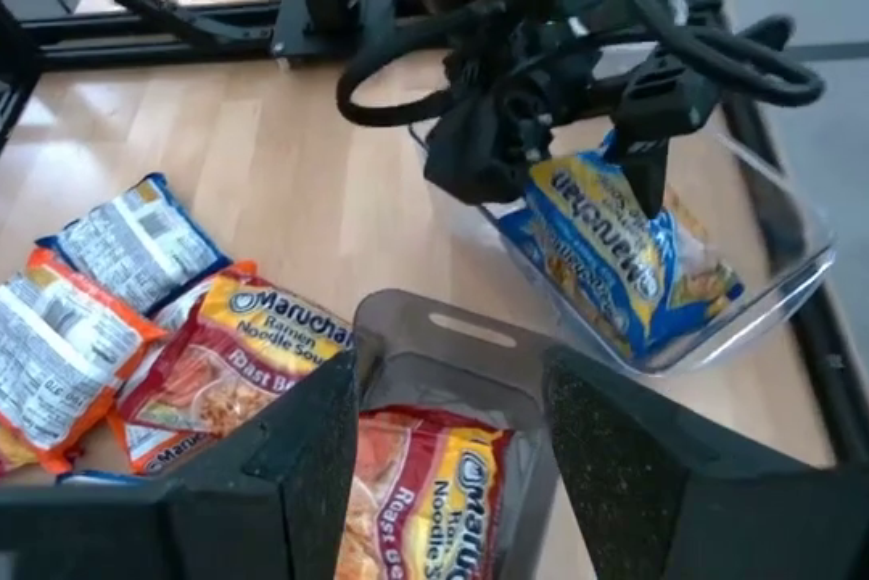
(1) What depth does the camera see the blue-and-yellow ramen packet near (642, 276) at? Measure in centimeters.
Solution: Close to 33.0cm.
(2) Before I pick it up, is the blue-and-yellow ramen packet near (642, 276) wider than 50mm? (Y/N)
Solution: Y
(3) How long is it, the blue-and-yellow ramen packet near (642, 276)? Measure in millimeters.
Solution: That's around 147mm.
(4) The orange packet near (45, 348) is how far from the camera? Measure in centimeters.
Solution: 35.3cm, roughly.
